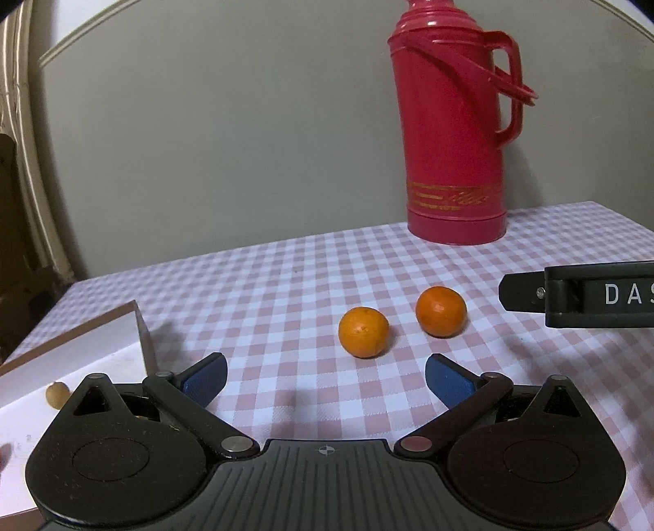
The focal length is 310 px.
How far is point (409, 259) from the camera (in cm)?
36.2
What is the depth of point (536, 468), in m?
0.04
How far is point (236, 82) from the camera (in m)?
0.40
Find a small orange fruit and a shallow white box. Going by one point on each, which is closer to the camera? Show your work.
Small orange fruit: at (364, 329), depth ~ 21.5 cm
Shallow white box: at (112, 343), depth ~ 26.1 cm
Compare the depths: 21.5 < 26.1
Answer: small orange fruit
